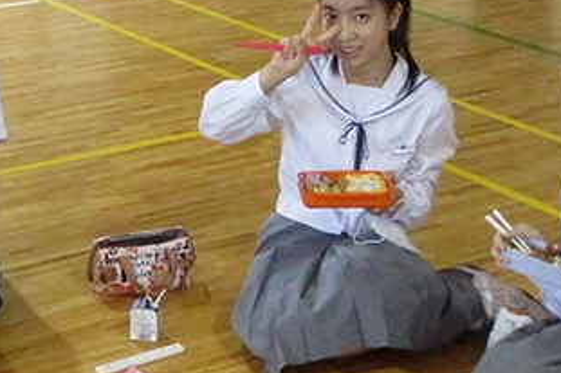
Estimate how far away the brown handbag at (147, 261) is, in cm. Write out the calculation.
Endpoints: (87, 271), (195, 256)
Actual size ≈ 37.2 cm
Apparent size = √((195 − 87)² + (271 − 256)²) = 109 px
Focal length ≈ 1270 px
Depth = focal length × actual size ÷ apparent size = 1270 × 37.2 ÷ 109 = 433.4 cm
